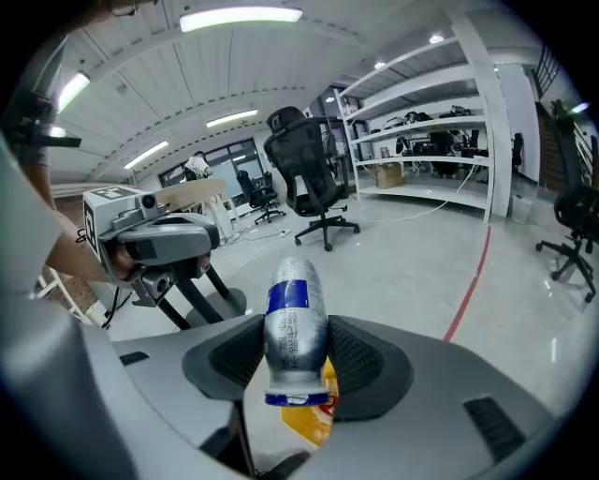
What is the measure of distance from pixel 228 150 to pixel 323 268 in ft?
17.692

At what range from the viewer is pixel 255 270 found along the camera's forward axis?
4.440ft

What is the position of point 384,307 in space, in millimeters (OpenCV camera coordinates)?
(452, 318, 627)

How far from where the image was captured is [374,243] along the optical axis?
3.760ft

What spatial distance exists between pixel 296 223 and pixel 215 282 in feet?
4.945

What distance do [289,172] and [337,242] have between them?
783 mm

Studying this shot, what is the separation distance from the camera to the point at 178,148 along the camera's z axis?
3.127 meters

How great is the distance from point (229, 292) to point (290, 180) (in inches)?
44.10

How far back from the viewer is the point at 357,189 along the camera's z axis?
95.43 inches

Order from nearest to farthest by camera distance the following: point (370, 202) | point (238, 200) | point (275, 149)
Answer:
point (275, 149) < point (370, 202) < point (238, 200)

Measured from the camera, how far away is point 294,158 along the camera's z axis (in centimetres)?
99.9

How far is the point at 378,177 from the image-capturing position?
80.08 inches

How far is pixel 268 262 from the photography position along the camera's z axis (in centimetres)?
142.8

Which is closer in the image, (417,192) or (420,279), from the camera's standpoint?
(420,279)

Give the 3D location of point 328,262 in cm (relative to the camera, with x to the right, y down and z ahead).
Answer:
(25.3, 13.5, 111.6)

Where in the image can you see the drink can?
(292,320)

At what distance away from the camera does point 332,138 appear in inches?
83.98

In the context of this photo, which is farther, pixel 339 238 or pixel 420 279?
pixel 339 238
